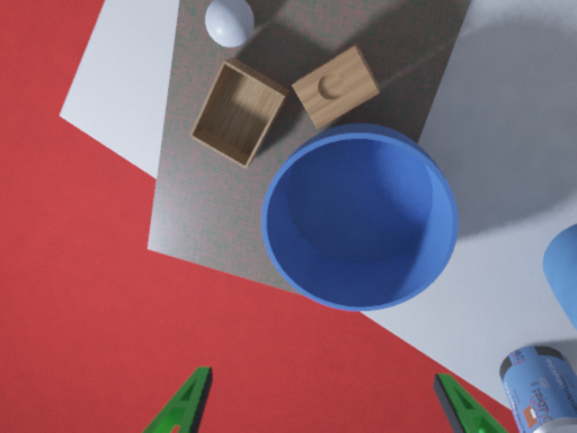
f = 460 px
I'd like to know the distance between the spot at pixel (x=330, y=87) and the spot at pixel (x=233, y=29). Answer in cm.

9.6

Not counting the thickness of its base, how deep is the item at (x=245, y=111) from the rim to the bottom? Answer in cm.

3.2

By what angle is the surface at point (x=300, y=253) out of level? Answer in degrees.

82

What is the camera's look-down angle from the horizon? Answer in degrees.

65

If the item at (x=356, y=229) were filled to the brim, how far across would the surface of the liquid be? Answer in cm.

16.0

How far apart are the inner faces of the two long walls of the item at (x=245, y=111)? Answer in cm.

5.8

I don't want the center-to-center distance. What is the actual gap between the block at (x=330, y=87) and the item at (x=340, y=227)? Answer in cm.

0.5

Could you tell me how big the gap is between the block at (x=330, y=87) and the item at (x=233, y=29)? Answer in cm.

5.7

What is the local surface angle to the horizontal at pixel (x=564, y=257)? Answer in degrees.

87

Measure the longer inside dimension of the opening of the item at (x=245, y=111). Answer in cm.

7.5

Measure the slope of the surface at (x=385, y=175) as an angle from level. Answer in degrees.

0

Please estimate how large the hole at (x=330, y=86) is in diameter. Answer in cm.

2.2

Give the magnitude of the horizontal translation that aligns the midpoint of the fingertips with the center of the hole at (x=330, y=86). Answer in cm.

5.1

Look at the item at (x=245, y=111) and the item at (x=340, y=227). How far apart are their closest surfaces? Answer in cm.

3.0

